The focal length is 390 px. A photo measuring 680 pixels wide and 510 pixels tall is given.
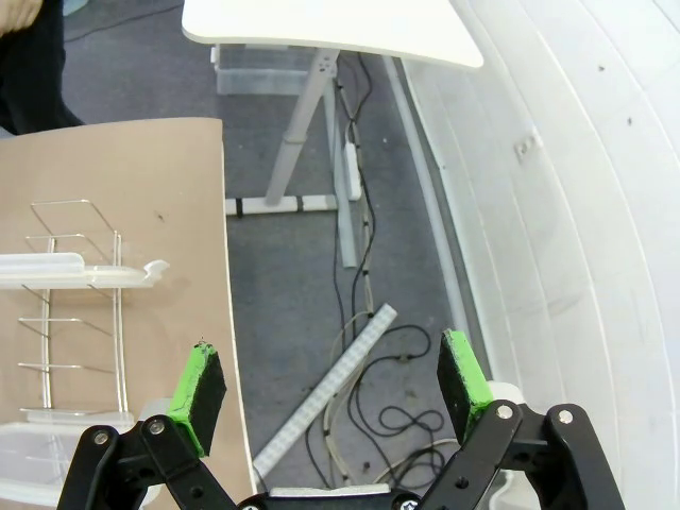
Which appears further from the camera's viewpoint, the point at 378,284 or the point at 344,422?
the point at 378,284

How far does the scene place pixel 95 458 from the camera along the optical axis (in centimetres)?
7.0

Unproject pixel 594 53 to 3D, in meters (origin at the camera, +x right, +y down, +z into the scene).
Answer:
(0.613, -0.510, 0.704)

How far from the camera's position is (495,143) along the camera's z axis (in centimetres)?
115.9

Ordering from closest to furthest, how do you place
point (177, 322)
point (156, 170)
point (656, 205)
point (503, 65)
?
point (177, 322) → point (156, 170) → point (656, 205) → point (503, 65)

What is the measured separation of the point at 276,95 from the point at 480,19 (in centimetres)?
97.6

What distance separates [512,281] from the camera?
1152mm

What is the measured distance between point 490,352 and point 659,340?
0.67m

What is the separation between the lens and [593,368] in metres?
0.85

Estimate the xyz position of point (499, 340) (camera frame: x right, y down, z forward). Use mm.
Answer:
(532, 270, 1228)

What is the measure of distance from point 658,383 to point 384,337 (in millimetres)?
980

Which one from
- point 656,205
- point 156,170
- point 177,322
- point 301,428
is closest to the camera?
point 177,322

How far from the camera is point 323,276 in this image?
4.739ft

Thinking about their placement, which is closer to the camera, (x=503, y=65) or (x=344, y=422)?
(x=503, y=65)

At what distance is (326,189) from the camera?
1591 mm

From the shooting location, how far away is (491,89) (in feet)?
3.72

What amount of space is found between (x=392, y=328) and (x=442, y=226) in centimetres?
48.2

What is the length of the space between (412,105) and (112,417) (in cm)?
175.1

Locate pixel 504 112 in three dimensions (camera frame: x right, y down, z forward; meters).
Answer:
(0.509, -0.476, 1.094)

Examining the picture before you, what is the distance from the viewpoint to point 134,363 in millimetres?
348

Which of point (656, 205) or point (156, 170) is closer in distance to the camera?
point (156, 170)

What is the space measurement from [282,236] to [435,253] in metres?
0.68

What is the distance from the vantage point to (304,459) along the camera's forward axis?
1201 millimetres
